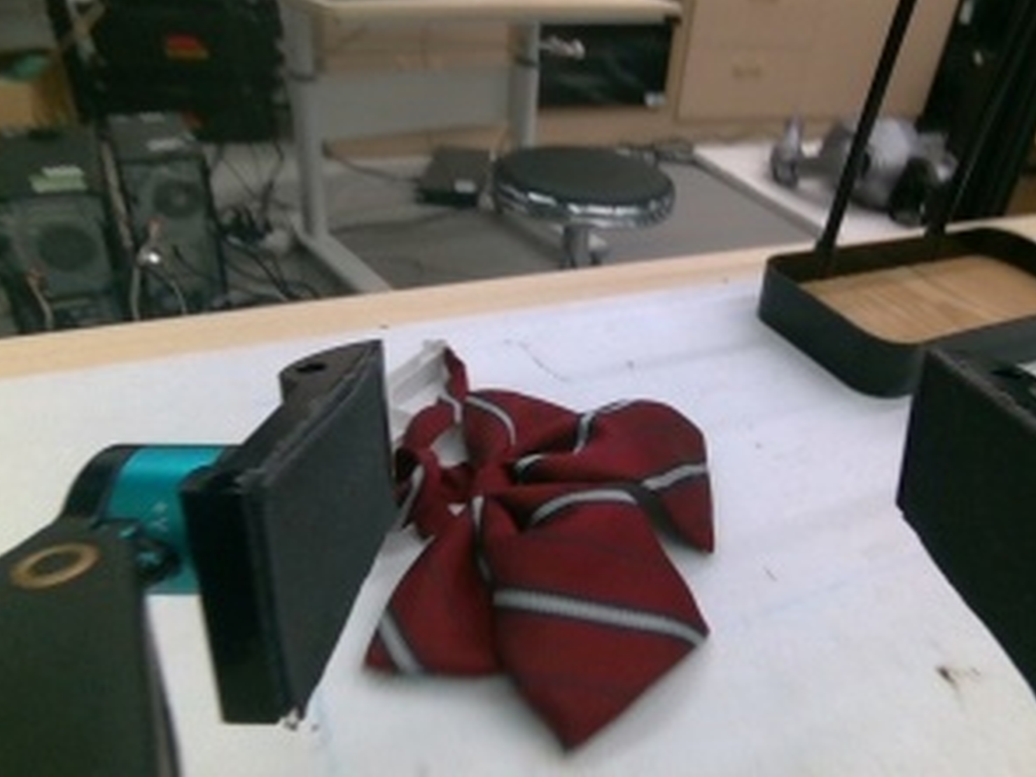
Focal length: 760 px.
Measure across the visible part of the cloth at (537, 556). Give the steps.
Real size ≈ 9.1 cm
Opposite edges: (414, 526), (686, 593)
Apparent size = √((686 - 414)² + (593 - 526)²) = 280 px
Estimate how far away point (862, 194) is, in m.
2.437
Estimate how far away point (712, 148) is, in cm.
296.1
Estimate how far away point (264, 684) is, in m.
0.070
